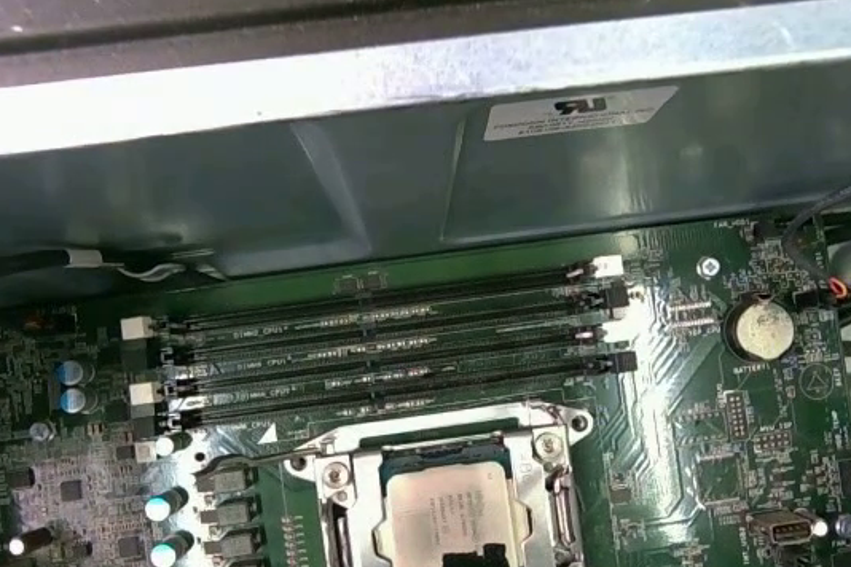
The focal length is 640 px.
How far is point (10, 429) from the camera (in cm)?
20.6
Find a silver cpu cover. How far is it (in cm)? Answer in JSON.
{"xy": [388, 540], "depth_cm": 20.3}
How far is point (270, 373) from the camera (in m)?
0.209
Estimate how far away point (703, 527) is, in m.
0.214
